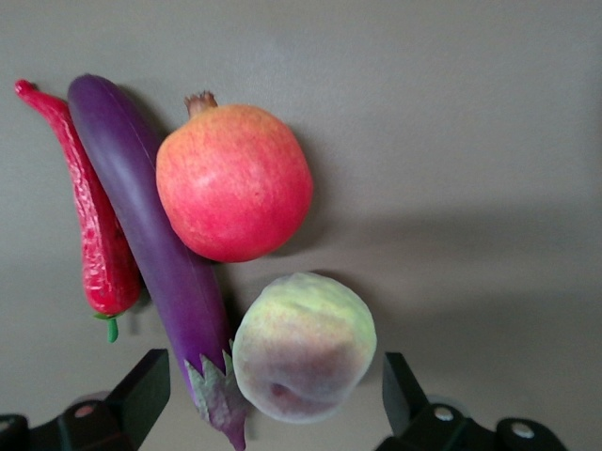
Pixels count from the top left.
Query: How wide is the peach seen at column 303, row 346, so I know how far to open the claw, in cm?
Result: About 6.3 centimeters.
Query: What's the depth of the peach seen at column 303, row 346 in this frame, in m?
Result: Around 0.166 meters.
